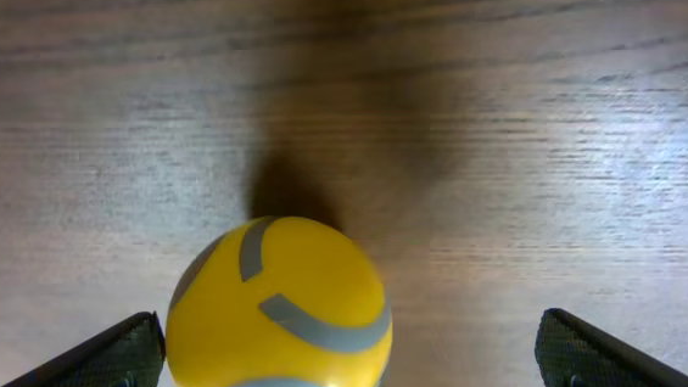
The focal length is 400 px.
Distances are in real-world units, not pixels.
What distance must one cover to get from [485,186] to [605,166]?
0.100ft

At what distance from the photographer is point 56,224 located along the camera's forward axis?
137 mm

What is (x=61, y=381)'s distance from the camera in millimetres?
64

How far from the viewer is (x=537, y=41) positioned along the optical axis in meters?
0.082

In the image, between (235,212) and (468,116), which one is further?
(235,212)

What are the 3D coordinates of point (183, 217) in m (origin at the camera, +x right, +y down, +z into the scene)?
(-0.052, 0.008, 0.128)

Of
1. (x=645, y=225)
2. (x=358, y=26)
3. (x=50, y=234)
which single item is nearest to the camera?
(x=358, y=26)

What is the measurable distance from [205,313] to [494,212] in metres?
0.082

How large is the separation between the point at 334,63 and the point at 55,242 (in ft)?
0.409

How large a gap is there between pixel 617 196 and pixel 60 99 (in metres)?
0.151

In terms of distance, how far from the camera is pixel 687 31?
77 millimetres

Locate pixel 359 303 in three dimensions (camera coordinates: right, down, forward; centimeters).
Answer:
(0.4, 2.6, 9.3)

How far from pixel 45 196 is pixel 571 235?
16.5 cm

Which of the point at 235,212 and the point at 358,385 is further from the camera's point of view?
the point at 235,212

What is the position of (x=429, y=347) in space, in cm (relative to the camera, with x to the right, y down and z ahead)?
(3.7, 6.6, 16.9)

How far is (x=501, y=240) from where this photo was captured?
0.400 ft

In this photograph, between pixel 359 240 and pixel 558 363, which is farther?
pixel 359 240

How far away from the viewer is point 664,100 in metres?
0.087

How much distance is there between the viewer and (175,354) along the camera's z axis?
0.288 feet

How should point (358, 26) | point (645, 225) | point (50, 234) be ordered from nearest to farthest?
point (358, 26) < point (645, 225) < point (50, 234)

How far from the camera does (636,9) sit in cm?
7.6

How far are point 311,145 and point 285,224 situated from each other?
0.022 meters

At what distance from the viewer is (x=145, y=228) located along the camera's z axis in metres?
0.133
